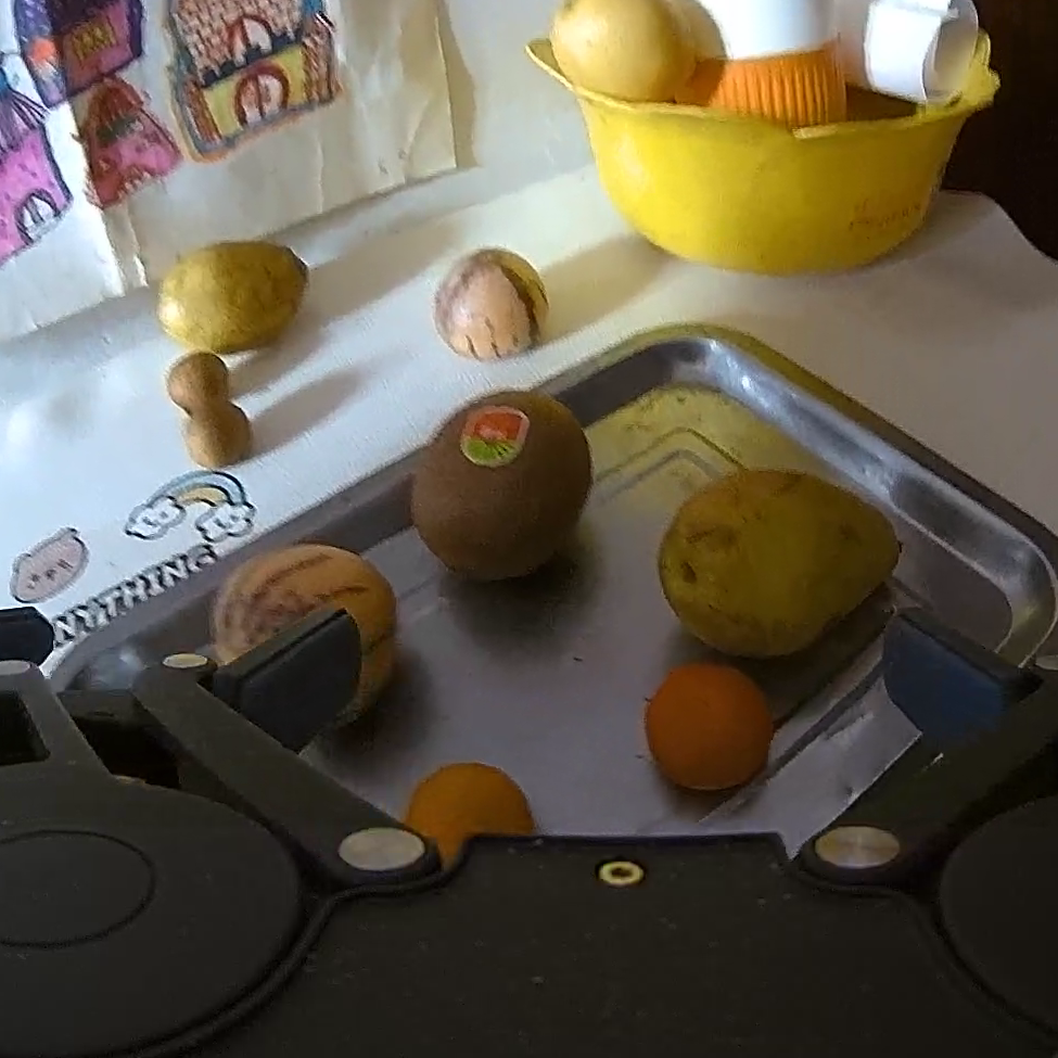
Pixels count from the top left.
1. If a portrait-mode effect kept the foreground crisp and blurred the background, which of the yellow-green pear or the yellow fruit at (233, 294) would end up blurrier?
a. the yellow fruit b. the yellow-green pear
a
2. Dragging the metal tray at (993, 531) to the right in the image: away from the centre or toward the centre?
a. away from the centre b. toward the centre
a
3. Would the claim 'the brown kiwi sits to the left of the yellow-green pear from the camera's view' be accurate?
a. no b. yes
b
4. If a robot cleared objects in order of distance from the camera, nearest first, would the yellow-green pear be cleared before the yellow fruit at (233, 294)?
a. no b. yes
b
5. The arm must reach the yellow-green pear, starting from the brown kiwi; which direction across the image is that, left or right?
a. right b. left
a
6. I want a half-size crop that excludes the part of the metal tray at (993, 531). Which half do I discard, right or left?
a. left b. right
b
